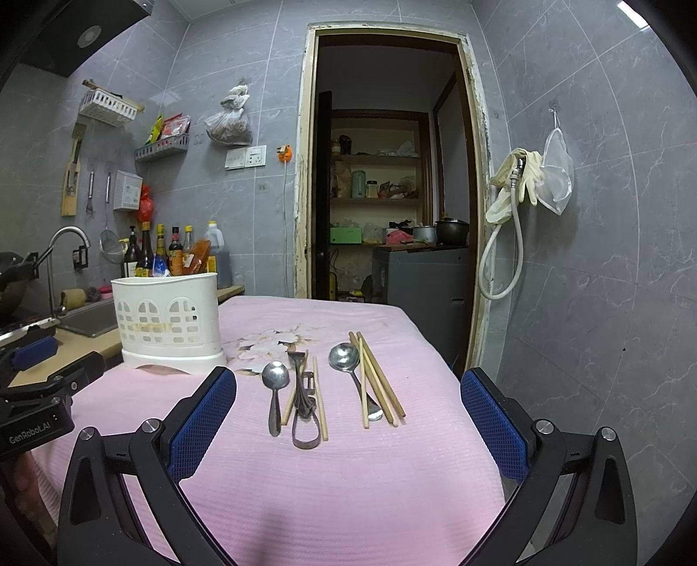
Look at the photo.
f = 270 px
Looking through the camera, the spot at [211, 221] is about 0.900 metres away.
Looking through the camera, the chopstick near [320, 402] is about 0.268 metres away.
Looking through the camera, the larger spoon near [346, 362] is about 0.353 metres away.
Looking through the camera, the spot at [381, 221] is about 2.237 metres away.
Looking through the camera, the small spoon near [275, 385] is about 0.298 metres away.
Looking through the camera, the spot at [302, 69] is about 0.830 metres away.
